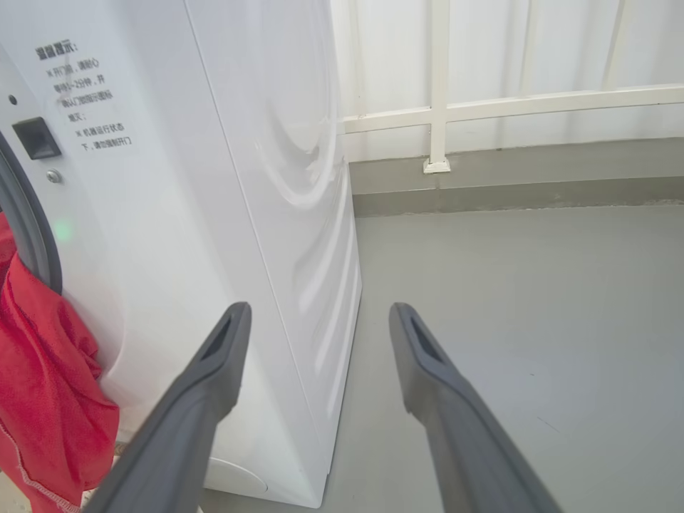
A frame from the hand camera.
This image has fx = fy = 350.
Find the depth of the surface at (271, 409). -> 10.4 inches.
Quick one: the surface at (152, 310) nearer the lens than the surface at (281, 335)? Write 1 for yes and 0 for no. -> 1
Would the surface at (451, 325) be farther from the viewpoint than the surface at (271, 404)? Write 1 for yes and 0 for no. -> 1
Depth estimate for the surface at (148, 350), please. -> 9.6 inches.
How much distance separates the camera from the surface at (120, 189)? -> 6.5 inches.
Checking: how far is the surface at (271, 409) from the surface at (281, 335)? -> 2.2 inches.
